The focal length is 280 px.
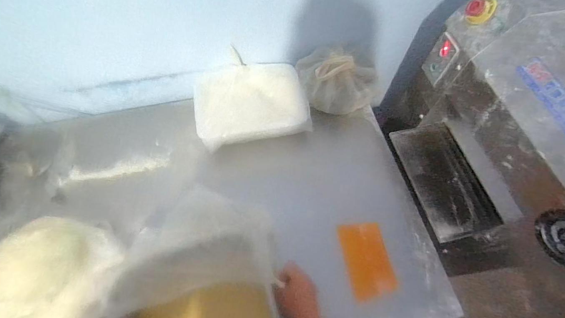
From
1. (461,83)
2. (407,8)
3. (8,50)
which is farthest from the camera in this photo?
(407,8)

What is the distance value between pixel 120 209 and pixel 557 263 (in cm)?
96.7

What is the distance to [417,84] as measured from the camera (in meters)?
0.872

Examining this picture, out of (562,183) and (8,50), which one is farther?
(8,50)

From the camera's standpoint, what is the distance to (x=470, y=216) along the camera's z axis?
0.763m

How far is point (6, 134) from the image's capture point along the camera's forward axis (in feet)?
2.686

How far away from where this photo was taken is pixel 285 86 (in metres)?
0.858

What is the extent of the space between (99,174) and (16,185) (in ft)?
0.711

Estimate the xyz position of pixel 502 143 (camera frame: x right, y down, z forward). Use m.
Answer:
(0.473, -0.033, 0.601)

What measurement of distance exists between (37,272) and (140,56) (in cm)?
61.7

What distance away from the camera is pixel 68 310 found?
0.610 metres

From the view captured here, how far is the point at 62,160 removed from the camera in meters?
0.827

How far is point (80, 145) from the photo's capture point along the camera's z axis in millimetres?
858

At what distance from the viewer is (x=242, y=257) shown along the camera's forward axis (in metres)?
0.543

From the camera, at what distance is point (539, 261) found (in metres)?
0.561

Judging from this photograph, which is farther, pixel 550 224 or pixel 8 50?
pixel 8 50

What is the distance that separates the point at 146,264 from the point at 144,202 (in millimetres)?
247

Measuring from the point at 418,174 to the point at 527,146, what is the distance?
0.306 metres

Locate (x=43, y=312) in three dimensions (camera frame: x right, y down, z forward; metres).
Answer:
(-0.498, 0.320, 0.594)

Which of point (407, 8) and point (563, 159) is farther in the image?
point (407, 8)

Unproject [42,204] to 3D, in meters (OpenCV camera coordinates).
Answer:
(-0.642, 0.122, 0.765)

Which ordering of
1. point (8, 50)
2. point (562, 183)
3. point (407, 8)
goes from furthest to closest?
point (407, 8)
point (8, 50)
point (562, 183)

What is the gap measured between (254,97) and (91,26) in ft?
1.594
